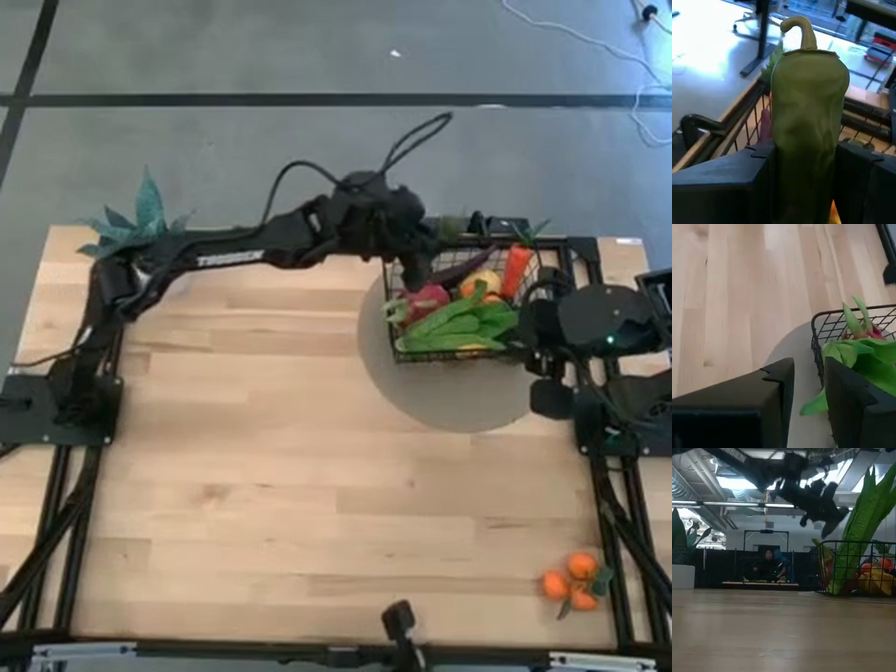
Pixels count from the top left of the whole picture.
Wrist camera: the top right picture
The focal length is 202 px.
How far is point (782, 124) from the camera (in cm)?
9.0
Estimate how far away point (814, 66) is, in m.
0.089
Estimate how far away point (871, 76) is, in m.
2.189
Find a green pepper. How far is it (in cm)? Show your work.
Location: (810, 87)
Edges: (771, 120), (840, 120)
Apparent size = 840 - 771 = 69 px
Real size ≈ 3.3 cm
Depth = focal length * real size / apparent size = 202 * 3.3 / 69 = 9.7 cm
